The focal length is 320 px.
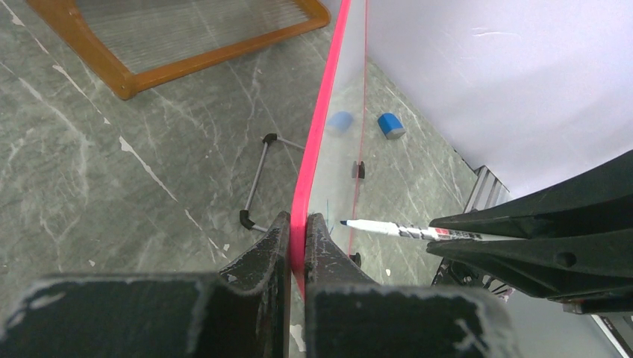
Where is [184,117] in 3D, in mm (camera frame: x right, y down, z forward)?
(-174, -85, 427)

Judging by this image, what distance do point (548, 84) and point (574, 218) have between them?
0.63m

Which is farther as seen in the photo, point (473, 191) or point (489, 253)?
point (473, 191)

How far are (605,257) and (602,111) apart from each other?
0.67 m

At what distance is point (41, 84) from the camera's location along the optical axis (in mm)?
351

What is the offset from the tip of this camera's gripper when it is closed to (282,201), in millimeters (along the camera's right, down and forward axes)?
(-39, 11, 296)

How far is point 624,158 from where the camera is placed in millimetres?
155

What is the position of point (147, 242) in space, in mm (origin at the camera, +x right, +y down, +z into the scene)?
(-174, 64, 332)

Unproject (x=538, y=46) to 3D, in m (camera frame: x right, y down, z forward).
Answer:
(0.446, -0.269, 0.636)

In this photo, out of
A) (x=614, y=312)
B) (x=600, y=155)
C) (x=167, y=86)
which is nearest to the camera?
(x=614, y=312)

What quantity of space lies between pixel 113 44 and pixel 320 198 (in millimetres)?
421

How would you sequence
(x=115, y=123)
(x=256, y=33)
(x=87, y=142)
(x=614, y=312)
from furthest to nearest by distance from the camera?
1. (x=256, y=33)
2. (x=115, y=123)
3. (x=87, y=142)
4. (x=614, y=312)

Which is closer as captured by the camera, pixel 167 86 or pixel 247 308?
pixel 247 308

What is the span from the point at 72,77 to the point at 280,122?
0.27 m

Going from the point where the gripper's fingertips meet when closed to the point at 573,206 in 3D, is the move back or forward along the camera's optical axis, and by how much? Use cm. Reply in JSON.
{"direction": "forward", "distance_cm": 2.0}

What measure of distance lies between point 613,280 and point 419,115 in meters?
0.65

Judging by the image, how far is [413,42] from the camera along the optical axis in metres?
0.76

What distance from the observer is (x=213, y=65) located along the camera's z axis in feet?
1.63

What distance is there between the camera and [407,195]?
0.59 m

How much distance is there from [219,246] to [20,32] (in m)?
0.34

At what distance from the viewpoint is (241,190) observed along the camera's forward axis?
41.9 centimetres

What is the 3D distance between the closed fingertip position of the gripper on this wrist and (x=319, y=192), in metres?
0.02

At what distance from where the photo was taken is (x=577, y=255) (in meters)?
0.16

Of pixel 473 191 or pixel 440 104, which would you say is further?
pixel 440 104

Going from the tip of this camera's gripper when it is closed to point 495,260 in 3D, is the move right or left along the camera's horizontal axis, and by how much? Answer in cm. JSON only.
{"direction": "right", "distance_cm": 12.1}

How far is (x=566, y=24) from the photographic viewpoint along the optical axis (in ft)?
1.96

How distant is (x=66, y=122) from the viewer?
34.6 cm
